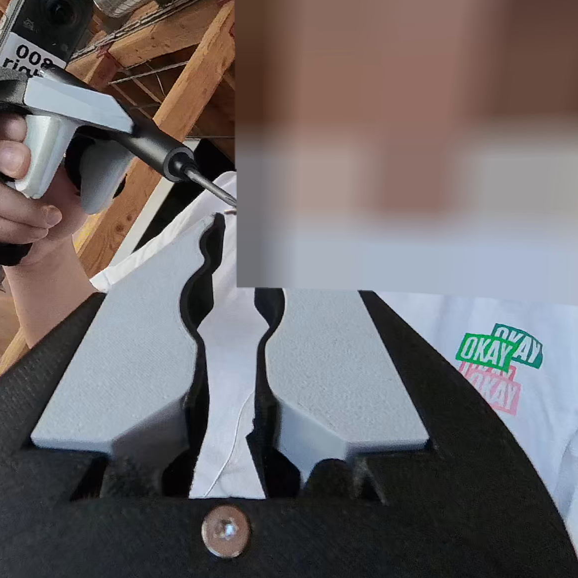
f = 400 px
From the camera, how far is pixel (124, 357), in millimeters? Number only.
77

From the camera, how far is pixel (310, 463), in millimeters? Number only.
74

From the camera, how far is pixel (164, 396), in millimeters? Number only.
71

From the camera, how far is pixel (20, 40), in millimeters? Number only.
232

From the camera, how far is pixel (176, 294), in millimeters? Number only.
92

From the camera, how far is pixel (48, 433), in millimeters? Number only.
64

